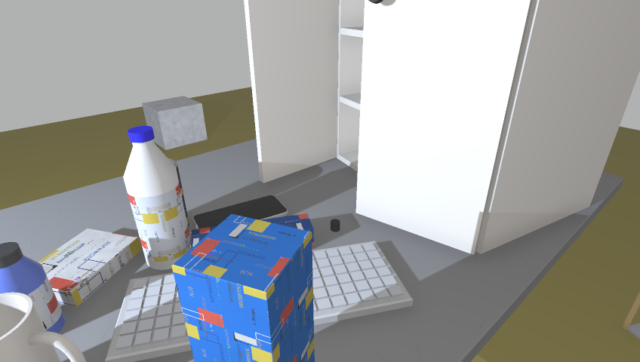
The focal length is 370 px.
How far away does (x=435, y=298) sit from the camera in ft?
1.609

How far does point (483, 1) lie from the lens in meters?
0.436

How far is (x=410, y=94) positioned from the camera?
53.1 cm

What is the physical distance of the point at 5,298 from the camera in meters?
0.348

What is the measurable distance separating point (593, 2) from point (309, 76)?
1.557 feet

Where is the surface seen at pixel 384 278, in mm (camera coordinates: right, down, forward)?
(87, 131, 500)

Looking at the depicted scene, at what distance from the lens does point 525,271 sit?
0.537 meters

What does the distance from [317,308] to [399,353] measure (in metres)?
0.107

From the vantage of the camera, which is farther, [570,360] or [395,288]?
[570,360]

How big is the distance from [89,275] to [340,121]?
576mm

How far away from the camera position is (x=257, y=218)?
65.3 centimetres

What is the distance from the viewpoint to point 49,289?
0.431 m

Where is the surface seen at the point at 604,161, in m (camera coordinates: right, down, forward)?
(0.497, -0.034, 0.651)

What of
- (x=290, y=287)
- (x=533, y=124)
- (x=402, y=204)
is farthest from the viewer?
(x=402, y=204)

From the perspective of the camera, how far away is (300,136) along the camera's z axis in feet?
2.657

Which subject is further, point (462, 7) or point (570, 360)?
point (570, 360)

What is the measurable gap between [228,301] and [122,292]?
334mm

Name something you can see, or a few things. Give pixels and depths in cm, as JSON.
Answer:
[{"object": "bottle", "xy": [155, 201], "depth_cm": 49.7}, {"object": "phone", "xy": [245, 209], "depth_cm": 68.1}, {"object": "box", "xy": [87, 263], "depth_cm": 52.0}]
